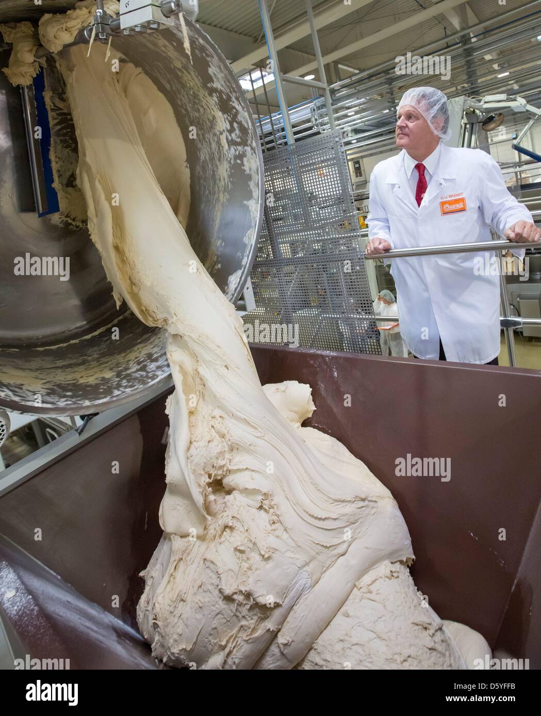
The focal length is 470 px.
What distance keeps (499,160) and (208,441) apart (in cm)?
959

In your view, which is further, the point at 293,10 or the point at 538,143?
the point at 538,143

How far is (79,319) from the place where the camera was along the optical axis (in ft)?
4.79

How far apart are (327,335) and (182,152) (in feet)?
2.80

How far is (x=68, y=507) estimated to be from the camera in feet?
3.99

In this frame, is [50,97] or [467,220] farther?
[467,220]

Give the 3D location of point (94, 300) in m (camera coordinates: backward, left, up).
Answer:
(-1.50, 0.56, 0.18)

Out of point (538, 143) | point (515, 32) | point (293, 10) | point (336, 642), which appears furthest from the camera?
point (538, 143)

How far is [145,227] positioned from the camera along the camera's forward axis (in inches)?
51.0

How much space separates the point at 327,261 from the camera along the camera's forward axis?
5.88 feet

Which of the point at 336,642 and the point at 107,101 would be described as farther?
the point at 107,101

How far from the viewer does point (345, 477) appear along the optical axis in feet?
4.25

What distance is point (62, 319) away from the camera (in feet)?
4.66

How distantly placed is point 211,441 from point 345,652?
0.53m

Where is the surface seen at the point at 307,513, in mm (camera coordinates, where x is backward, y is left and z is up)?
(-1119, -88, -369)

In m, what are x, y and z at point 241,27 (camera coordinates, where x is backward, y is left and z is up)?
(-4.32, 0.27, 3.03)

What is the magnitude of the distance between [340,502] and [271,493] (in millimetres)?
206

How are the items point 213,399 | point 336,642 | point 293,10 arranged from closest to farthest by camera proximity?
1. point 336,642
2. point 213,399
3. point 293,10

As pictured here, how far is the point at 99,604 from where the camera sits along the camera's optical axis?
3.84 ft

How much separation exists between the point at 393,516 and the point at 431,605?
0.96 ft

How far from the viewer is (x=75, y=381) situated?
121 centimetres

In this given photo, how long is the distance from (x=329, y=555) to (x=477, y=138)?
2.96 meters

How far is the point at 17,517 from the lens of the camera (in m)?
1.13
